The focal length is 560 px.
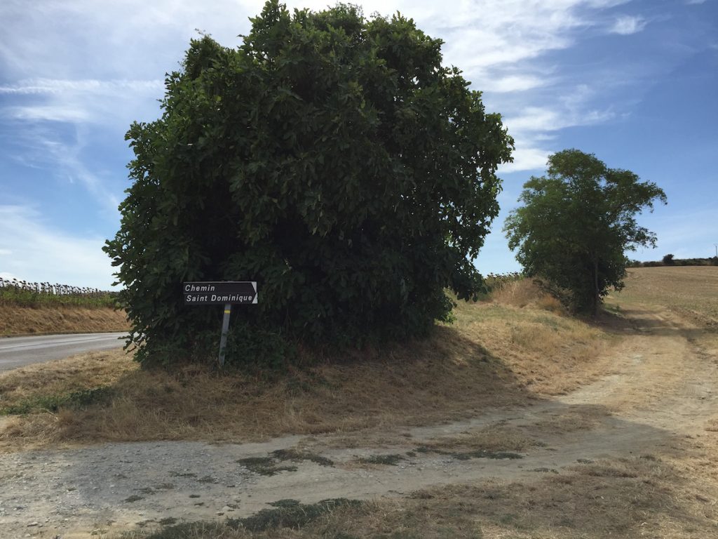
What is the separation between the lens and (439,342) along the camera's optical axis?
1559cm

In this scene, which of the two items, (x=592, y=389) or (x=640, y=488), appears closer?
(x=640, y=488)

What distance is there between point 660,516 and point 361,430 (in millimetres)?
4494

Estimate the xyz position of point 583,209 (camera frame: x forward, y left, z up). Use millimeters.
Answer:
(31719, -12750, 3401)

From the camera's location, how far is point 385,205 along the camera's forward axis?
10.6 m

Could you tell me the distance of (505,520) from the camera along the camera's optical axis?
4.77m

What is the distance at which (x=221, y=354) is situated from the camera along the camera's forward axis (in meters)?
10.7

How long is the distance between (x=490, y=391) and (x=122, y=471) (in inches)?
332

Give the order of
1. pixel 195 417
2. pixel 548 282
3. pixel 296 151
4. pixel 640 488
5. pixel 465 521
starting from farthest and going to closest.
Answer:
pixel 548 282 > pixel 296 151 > pixel 195 417 > pixel 640 488 > pixel 465 521

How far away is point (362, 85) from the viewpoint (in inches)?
437

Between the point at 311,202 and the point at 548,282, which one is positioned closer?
the point at 311,202

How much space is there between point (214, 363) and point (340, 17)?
8.30 m

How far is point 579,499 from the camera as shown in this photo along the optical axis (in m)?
5.42

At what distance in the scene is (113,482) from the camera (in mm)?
5812

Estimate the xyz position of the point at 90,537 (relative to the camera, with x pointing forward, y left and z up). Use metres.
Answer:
(4.35, 2.09, -2.09)

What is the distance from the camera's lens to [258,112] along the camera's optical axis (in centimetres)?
1057

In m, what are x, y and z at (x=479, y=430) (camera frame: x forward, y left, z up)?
(8.87, -1.92, -2.55)

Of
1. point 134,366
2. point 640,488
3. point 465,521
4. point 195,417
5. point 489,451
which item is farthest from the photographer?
point 134,366

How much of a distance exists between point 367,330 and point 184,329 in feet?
13.7

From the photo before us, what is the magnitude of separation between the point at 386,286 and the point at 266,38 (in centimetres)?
548

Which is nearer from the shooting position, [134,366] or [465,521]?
[465,521]

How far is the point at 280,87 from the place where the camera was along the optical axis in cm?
1026

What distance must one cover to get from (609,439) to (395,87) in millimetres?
7618
